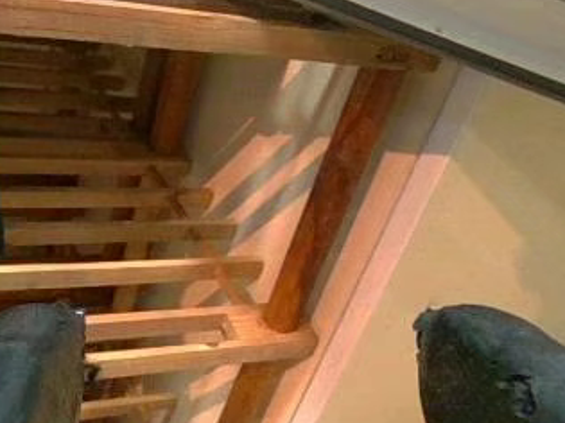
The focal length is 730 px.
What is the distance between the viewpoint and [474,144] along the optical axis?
376 mm

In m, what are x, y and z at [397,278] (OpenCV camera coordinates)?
(0.065, 0.039, 0.420)

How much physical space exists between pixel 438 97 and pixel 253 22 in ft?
0.374

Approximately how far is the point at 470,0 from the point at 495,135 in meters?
0.148

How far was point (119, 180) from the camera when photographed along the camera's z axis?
0.602 m

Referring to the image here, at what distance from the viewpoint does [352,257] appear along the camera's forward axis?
430mm

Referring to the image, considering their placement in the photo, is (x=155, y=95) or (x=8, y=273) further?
(x=155, y=95)

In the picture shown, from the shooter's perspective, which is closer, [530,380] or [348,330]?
[530,380]

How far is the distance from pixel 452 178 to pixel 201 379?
28.4 centimetres

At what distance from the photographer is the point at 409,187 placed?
39.3cm

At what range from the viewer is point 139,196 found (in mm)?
564

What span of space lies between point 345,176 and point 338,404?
165 millimetres

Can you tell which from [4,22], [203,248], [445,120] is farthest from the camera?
[203,248]

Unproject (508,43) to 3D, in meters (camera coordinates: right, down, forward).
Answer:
(0.074, -0.055, 0.250)

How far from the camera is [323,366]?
46.6 cm

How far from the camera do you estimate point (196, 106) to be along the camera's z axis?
0.605 metres

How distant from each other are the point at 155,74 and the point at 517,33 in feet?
1.427

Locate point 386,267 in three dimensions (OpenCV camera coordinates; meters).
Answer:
(0.058, 0.033, 0.416)

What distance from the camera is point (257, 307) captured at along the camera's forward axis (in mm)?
477

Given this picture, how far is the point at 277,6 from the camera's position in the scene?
31.7 cm

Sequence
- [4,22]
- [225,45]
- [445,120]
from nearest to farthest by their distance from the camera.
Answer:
[4,22] < [225,45] < [445,120]

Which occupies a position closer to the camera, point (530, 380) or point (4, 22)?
point (530, 380)

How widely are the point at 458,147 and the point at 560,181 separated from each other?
0.086 metres
